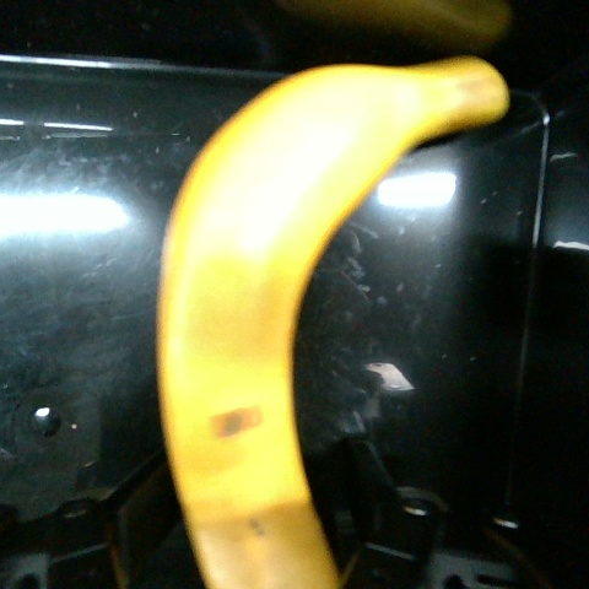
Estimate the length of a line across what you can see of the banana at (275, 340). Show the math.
Physical size ≈ 12.6 cm
Endpoints: (197, 562), (373, 66)
Apparent size = √((373 − 197)² + (562 − 66)²) = 526 px
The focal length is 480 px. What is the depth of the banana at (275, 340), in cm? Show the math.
Distance from the camera = focal length × physical size / apparent size = 480 × 12.6 / 526 = 11.5 cm
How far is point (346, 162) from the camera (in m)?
0.111
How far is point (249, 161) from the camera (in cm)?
10.5
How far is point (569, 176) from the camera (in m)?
0.143
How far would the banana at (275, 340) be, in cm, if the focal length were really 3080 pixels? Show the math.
Distance from the camera = focal length × physical size / apparent size = 3080 × 12.6 / 526 = 73.8 cm
